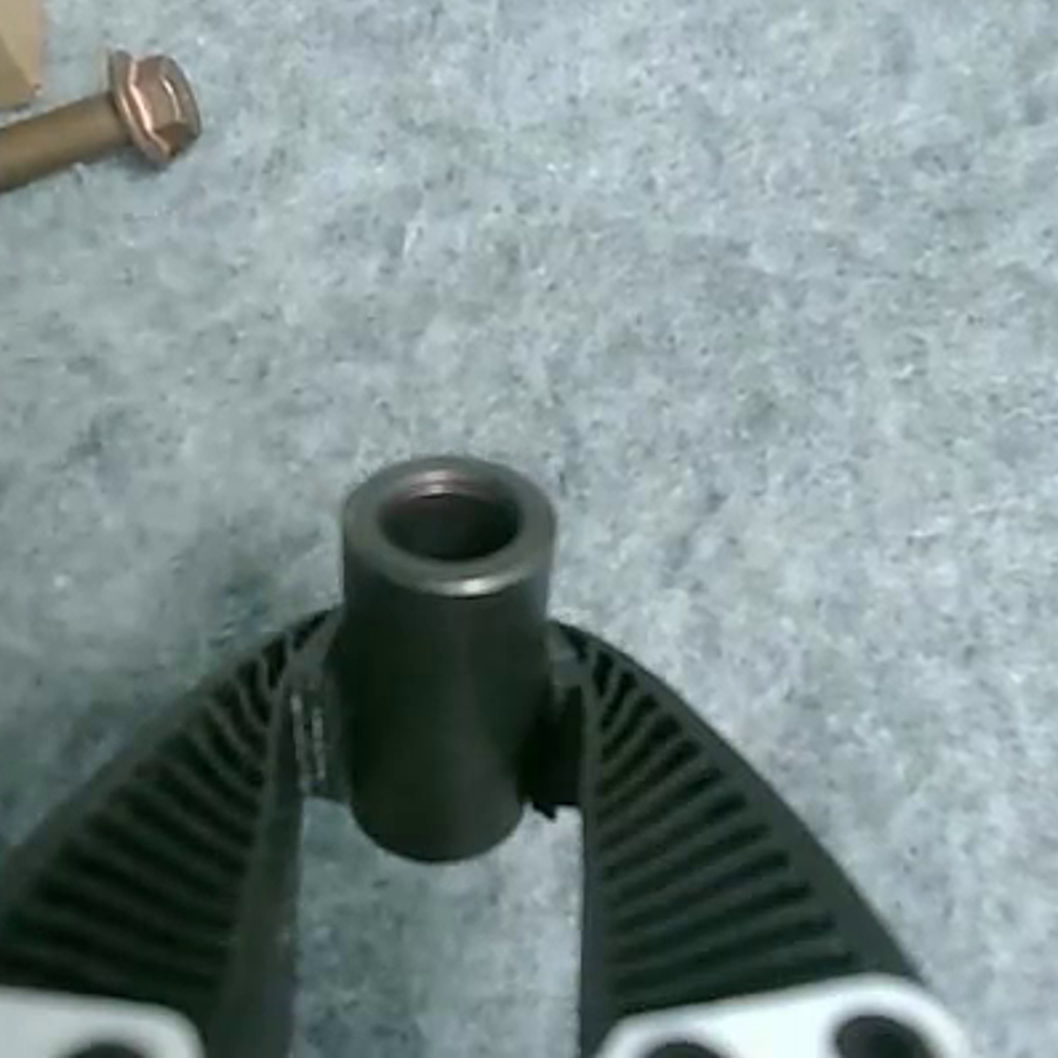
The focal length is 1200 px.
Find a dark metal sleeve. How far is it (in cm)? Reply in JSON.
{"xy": [441, 672], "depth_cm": 10.9}
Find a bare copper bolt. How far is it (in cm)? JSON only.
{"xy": [145, 113], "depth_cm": 20.7}
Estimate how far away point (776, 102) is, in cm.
20.8
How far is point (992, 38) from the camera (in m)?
0.209
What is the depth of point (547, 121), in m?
0.211
